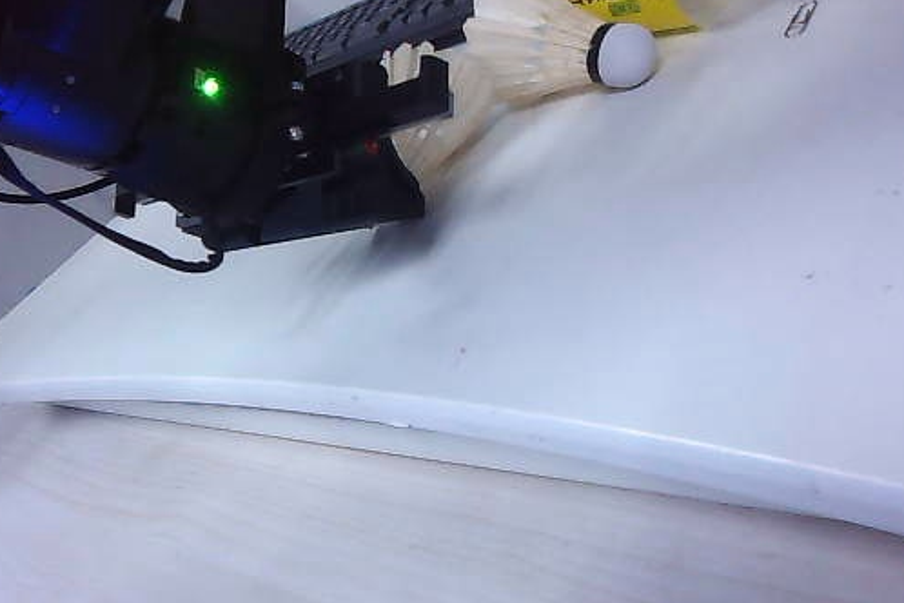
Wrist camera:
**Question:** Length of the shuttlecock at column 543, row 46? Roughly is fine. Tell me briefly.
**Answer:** around 3 in

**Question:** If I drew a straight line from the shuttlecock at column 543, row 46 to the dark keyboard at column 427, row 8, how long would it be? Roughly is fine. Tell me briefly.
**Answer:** Estimated: 9 in.

